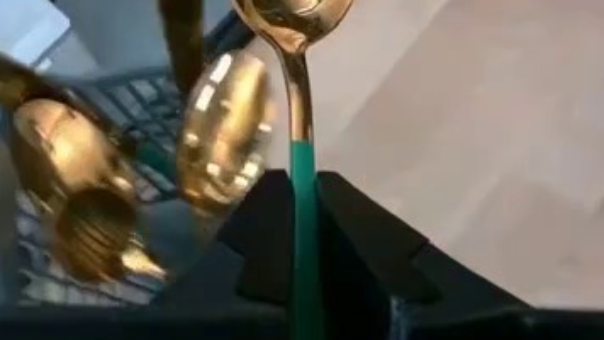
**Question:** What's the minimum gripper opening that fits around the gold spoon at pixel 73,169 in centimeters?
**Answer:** 3.9cm

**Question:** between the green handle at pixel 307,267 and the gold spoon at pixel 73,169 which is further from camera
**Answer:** the gold spoon

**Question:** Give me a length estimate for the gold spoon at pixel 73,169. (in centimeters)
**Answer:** 7.5cm

